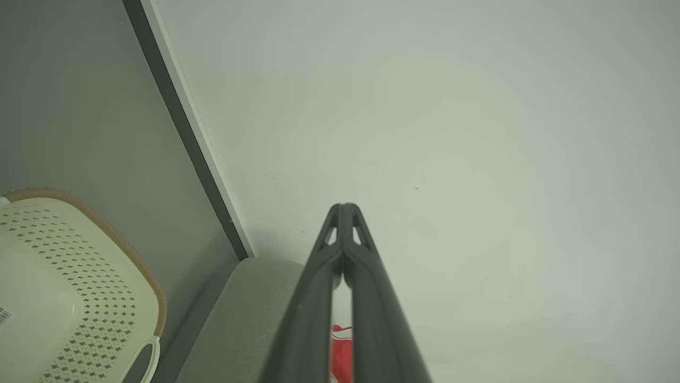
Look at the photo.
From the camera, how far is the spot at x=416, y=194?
Around 24.7 in.
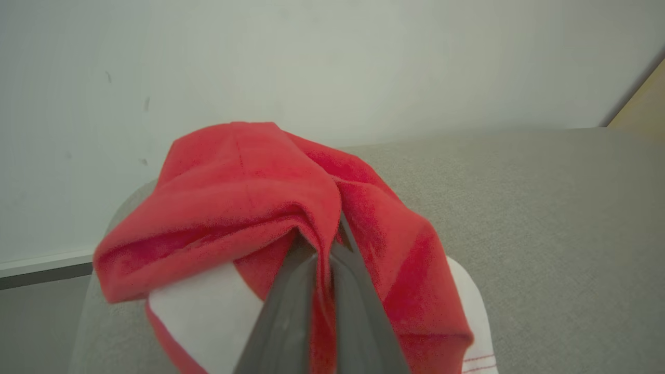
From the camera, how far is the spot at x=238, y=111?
Around 14.4 in.
